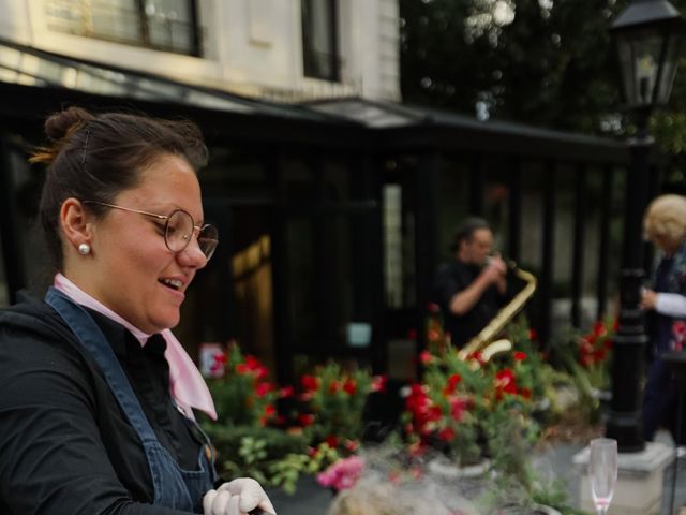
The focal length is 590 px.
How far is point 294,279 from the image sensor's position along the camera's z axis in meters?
5.77

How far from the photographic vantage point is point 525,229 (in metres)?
7.68

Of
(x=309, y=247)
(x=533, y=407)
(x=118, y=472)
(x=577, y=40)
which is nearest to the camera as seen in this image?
(x=118, y=472)

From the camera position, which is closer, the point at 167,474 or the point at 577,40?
the point at 167,474

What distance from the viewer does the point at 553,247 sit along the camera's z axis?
7.79 metres

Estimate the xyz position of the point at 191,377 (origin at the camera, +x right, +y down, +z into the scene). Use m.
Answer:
(-0.37, 0.29, 1.42)

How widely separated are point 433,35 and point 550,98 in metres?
2.96

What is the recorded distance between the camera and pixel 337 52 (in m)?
7.74

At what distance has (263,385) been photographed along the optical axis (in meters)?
4.23

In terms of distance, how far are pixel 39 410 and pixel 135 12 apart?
17.9 ft

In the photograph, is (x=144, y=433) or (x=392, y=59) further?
(x=392, y=59)

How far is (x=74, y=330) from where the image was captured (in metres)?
1.01

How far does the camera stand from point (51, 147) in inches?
46.9

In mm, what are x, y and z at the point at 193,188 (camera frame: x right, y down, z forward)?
(-290, -134, 1140)

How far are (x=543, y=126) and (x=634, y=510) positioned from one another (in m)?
11.3

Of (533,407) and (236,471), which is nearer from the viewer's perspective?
(236,471)

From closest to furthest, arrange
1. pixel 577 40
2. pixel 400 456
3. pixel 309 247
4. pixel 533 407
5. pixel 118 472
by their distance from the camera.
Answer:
pixel 118 472
pixel 400 456
pixel 533 407
pixel 309 247
pixel 577 40

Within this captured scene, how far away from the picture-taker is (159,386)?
3.88ft

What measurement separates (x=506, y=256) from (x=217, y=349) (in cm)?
413

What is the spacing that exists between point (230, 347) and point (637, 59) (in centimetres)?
352

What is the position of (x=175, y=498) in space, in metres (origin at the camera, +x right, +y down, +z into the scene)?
(-0.30, 0.43, 1.05)

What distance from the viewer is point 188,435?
1.24 m

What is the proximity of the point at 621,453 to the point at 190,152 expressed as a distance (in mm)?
3742
